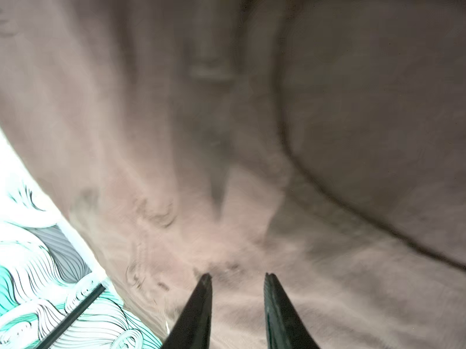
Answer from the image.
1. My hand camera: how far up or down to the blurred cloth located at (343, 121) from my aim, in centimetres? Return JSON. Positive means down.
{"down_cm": -7.3}
